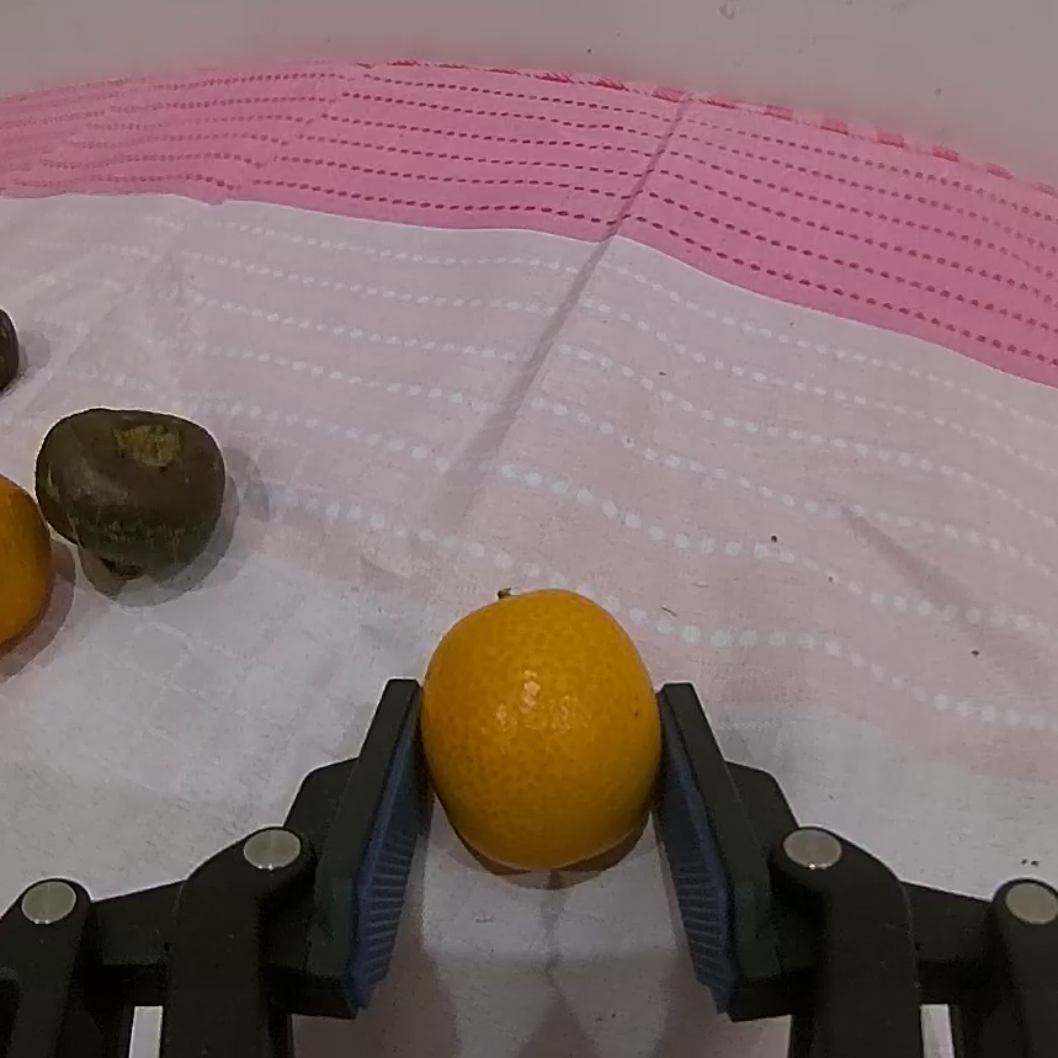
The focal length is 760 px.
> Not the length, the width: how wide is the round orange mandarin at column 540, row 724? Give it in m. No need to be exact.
0.03
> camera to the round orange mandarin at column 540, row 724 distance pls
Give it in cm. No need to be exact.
10
